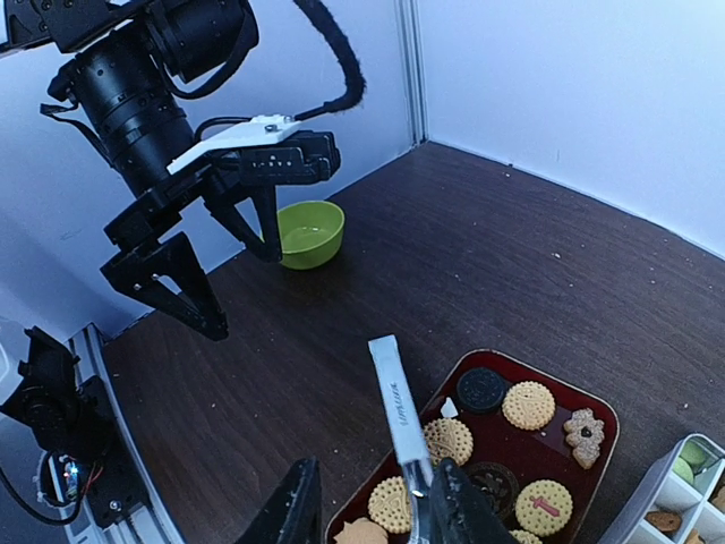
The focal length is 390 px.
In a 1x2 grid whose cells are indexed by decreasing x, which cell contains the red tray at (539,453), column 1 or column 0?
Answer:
column 0
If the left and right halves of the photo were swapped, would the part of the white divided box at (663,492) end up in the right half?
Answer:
no
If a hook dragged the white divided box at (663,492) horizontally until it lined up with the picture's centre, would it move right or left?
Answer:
left
